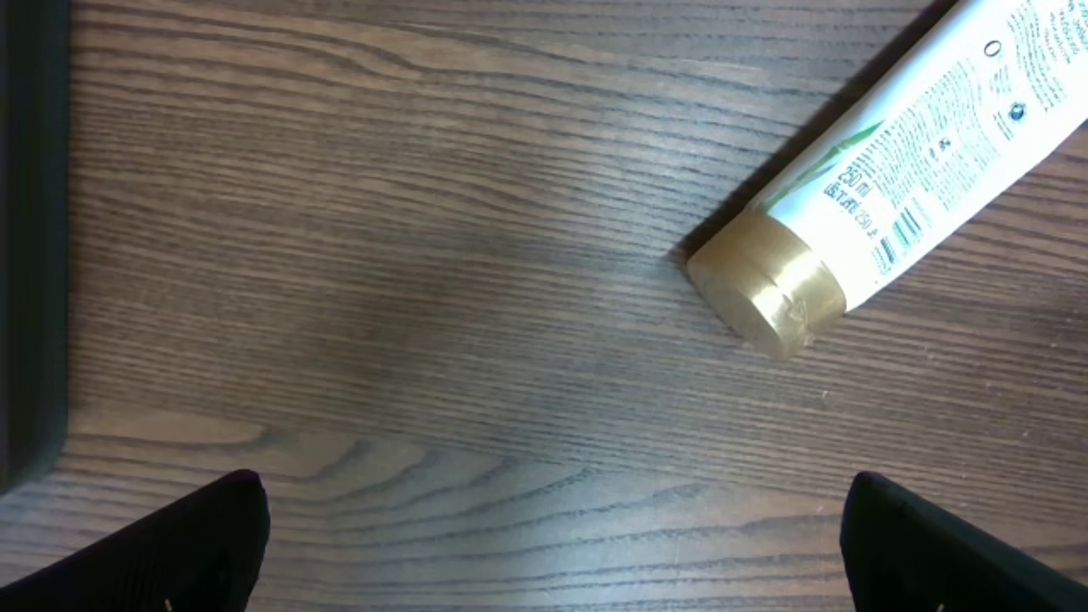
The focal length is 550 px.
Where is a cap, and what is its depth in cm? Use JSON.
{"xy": [765, 281], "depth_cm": 17.0}
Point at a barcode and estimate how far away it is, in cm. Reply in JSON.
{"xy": [905, 237], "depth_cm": 17.3}
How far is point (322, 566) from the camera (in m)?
0.243
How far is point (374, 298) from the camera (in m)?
0.222
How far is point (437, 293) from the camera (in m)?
0.221
